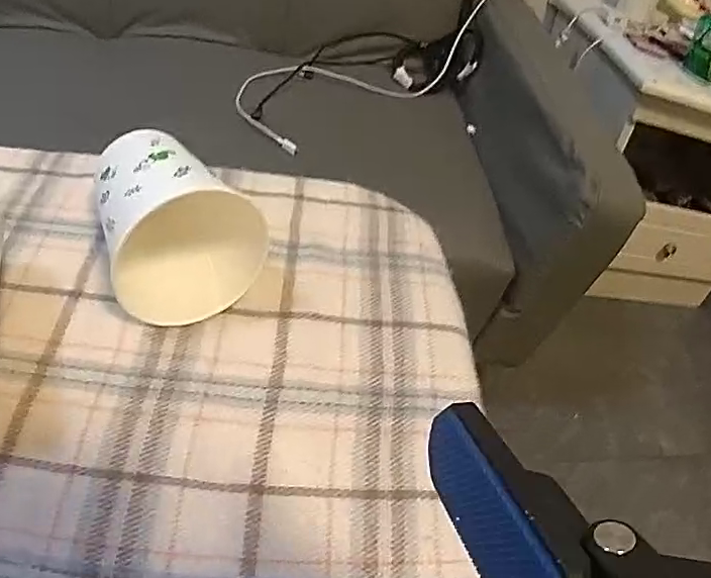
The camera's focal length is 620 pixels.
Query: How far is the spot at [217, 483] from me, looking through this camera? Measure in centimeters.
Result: Its depth is about 22.9 centimeters.
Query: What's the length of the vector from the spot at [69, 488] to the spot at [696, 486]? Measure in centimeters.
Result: Close to 103.8 centimeters.
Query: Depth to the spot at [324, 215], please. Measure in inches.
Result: Close to 14.1 inches.
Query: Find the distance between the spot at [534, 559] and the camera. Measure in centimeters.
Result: Looks like 7.9 centimeters.
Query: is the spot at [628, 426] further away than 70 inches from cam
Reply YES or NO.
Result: NO
